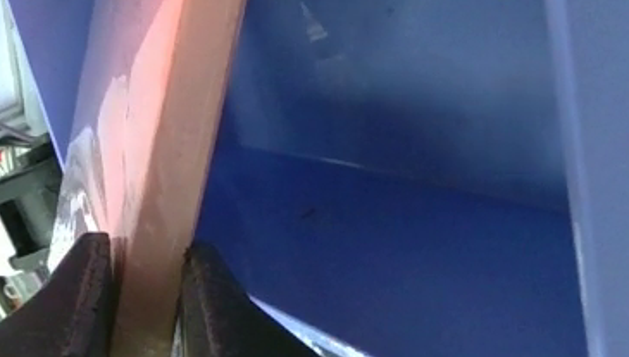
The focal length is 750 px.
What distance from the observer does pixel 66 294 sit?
0.335ft

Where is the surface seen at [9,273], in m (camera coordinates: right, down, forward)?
(-0.210, 0.067, 0.490)

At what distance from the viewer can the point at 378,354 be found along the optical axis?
0.624 feet

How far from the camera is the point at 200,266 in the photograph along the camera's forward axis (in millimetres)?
119

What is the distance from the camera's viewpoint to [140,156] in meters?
0.132

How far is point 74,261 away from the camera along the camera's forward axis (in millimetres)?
118

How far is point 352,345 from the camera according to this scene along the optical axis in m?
0.193

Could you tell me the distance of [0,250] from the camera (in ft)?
1.596

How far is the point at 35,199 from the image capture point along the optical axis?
47.5cm

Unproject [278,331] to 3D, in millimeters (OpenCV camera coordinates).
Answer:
(-5, 19, 94)

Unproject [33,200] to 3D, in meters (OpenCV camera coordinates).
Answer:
(-0.187, 0.015, 0.475)

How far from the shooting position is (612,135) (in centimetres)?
13.4
